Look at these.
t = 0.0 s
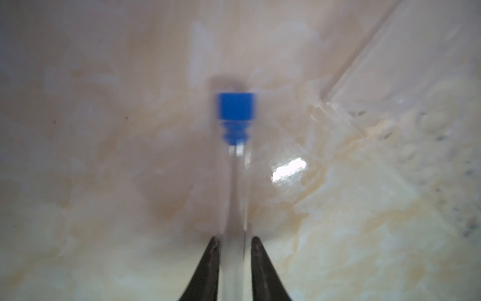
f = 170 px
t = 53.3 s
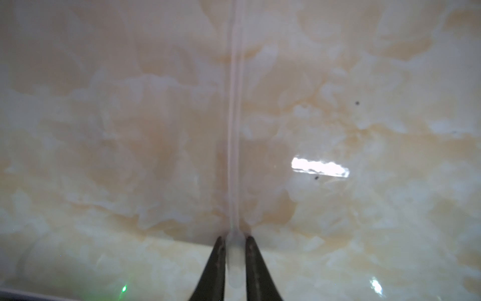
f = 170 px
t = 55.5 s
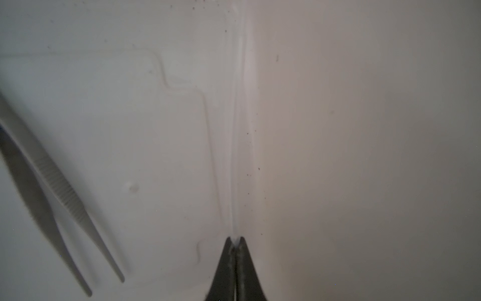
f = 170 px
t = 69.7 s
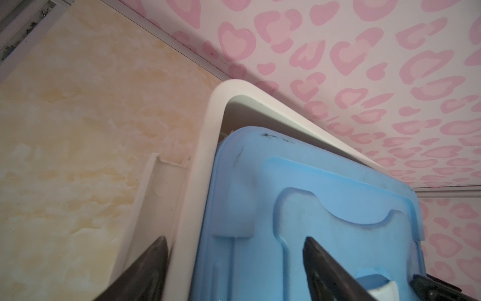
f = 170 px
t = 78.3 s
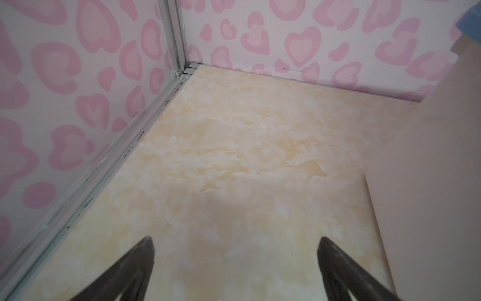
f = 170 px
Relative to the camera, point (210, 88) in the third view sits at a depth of 98 mm.
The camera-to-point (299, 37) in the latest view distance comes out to 355 mm.
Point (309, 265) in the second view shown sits 102 mm from the camera.
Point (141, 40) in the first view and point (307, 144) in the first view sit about 88 mm from each other.
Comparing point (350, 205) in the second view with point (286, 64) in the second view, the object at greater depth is point (350, 205) in the second view.
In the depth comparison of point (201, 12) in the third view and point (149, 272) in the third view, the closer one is point (201, 12) in the third view.
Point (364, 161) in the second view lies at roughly 74 mm from the camera.
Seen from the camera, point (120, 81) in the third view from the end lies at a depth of 86 mm.
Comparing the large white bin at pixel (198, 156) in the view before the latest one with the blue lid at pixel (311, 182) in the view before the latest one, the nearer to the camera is the large white bin.
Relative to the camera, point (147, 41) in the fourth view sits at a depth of 283 mm.
